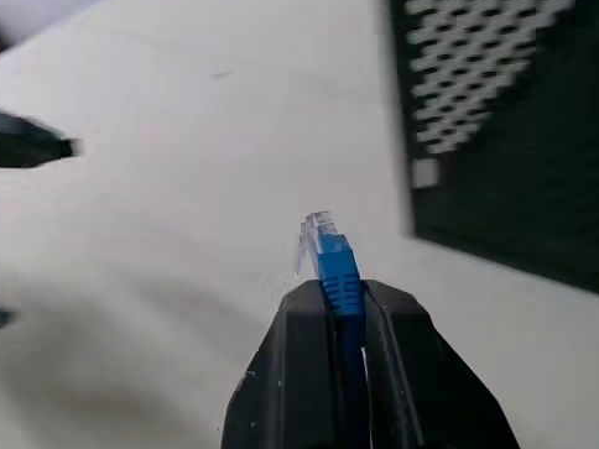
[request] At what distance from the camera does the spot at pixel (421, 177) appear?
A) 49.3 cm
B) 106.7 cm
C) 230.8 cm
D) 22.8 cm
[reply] D
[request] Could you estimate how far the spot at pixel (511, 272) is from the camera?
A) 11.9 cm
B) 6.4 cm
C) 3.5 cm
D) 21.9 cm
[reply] D
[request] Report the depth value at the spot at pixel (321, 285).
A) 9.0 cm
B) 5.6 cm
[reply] A
